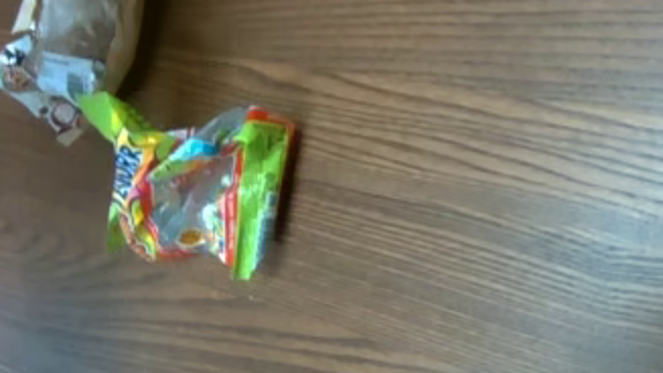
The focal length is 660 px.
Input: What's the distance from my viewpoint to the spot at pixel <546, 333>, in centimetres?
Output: ~35.4 centimetres
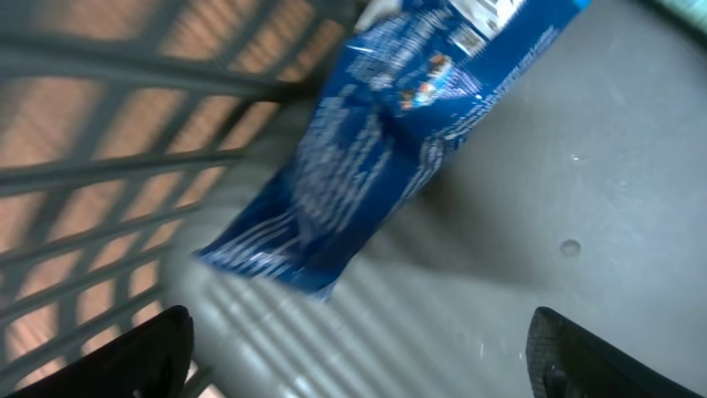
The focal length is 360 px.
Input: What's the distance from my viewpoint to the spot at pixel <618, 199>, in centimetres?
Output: ~12.9 centimetres
